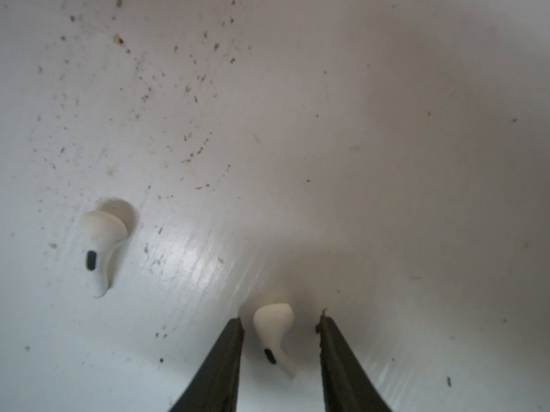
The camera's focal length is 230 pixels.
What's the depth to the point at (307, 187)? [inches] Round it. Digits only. 4
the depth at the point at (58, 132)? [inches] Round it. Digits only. 4
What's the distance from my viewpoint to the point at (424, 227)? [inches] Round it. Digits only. 4
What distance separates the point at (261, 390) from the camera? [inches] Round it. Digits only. 4
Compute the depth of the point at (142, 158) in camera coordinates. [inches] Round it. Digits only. 4
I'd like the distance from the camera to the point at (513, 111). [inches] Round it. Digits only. 4
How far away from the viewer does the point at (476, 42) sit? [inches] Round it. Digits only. 3
